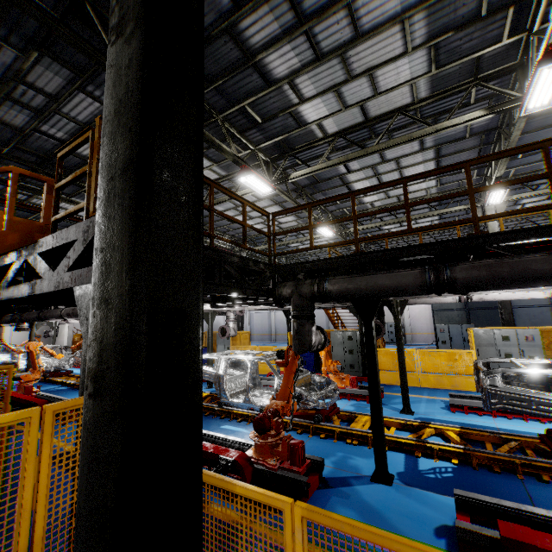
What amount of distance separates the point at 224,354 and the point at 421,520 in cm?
701

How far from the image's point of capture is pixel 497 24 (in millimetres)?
6109

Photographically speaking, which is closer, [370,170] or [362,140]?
[362,140]

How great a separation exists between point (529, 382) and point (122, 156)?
8585 millimetres

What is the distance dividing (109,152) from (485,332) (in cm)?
1401

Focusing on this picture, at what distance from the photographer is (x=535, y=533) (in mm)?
2887

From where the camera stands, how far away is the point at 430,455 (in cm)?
575

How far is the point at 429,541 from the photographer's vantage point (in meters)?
3.59

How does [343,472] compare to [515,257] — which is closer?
[515,257]

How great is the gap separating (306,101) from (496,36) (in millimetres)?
4527

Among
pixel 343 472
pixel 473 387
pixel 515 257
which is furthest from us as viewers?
pixel 473 387

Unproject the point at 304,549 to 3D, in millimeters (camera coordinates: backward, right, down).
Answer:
(-2076, 217, 2060)

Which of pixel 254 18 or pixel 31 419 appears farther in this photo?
pixel 254 18

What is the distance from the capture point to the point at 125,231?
1.35 meters

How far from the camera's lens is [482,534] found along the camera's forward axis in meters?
3.21

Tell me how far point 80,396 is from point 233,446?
4.01 m

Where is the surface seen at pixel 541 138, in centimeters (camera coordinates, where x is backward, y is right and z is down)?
(-1023, 983, -510)

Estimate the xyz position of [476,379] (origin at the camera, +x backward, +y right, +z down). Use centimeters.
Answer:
(-649, 471, 244)

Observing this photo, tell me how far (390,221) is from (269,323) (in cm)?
2419

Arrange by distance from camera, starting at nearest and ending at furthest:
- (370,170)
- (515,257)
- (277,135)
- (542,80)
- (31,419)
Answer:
(31,419) < (515,257) < (542,80) < (277,135) < (370,170)

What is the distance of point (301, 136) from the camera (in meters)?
9.62

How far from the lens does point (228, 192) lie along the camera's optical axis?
552 centimetres

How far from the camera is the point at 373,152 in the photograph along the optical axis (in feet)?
28.5
